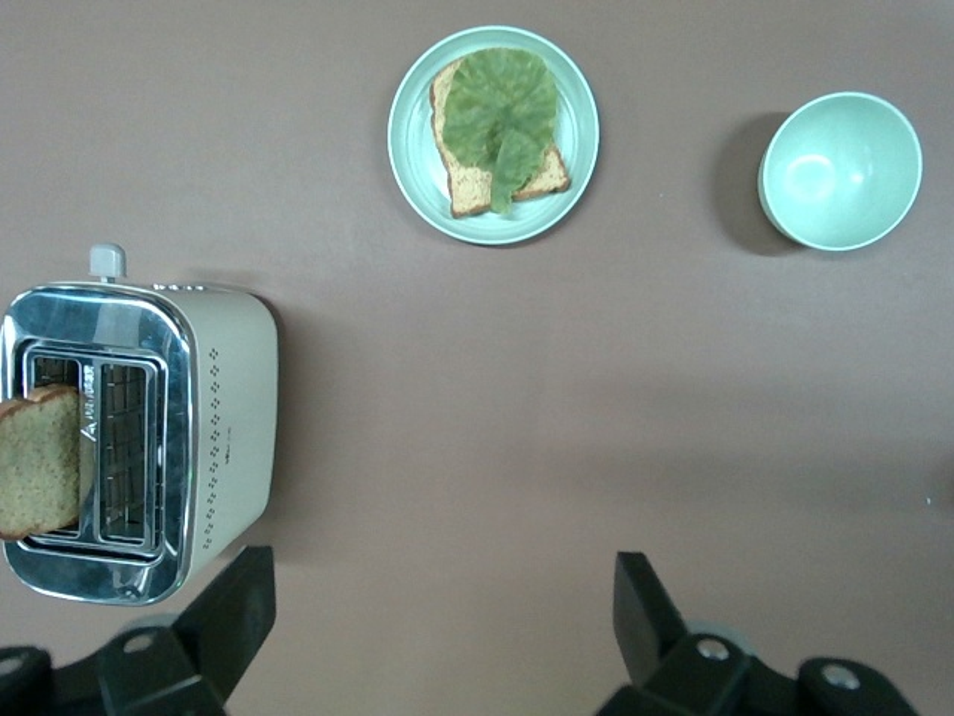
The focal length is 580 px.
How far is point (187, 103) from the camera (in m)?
0.58
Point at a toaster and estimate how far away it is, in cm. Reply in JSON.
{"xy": [170, 364], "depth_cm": 42.7}
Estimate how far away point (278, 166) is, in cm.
58.3
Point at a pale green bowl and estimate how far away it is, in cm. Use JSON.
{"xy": [839, 172], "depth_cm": 54.2}
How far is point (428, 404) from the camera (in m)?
0.60
